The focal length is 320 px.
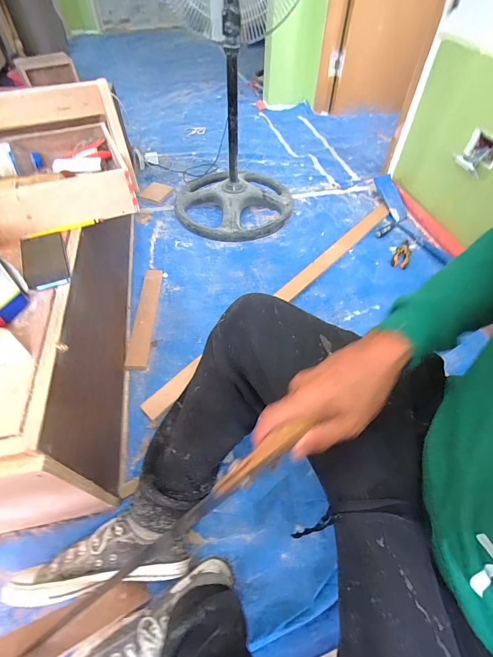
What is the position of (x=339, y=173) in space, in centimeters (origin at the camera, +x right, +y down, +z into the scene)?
(42.5, -70.9, 144.4)

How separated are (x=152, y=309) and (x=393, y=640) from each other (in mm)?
845

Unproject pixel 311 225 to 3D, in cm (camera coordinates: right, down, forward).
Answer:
(24.7, -39.3, 120.6)

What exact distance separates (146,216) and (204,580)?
1.164m

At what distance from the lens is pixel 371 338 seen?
1.142 feet

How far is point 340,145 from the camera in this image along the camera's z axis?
163.5cm

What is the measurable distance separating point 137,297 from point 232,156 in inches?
25.16

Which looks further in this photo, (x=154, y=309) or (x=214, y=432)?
(x=154, y=309)

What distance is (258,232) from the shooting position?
1.180 m

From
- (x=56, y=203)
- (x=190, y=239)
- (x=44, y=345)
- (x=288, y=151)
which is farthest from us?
(x=288, y=151)

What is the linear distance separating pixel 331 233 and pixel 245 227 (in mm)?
321

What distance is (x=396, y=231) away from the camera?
1.186 metres

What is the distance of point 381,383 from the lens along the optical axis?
1.043 feet

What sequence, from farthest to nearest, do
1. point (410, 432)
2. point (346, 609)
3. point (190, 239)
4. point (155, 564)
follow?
1. point (190, 239)
2. point (155, 564)
3. point (410, 432)
4. point (346, 609)

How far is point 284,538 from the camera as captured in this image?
0.612 metres

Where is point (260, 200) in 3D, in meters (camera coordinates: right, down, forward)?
(0.055, -0.512, 1.260)

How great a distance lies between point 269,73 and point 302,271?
5.092 feet

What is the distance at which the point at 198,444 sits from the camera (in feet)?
1.783

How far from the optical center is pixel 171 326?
90.9 centimetres

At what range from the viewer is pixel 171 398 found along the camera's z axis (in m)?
0.772

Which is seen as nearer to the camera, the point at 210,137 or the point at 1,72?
the point at 210,137

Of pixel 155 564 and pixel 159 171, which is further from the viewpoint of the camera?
pixel 159 171

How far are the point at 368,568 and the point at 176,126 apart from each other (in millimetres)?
2034
